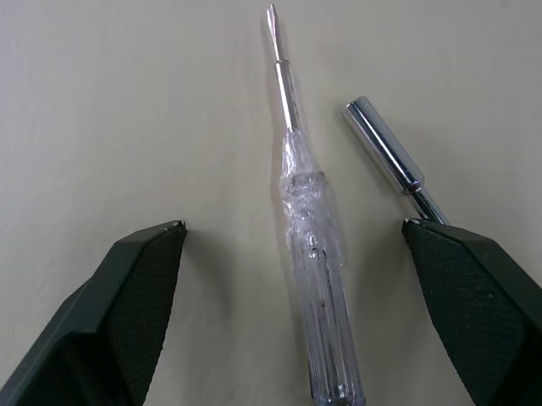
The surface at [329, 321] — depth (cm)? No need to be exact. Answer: roughly 9 centimeters
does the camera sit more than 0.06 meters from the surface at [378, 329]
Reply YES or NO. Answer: YES
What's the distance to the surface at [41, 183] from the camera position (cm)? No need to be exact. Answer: roughly 11 centimeters
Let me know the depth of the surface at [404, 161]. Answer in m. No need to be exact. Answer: roughly 0.11 meters
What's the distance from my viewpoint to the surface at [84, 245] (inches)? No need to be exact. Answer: roughly 4 inches
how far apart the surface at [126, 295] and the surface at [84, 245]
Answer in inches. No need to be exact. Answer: roughly 2 inches
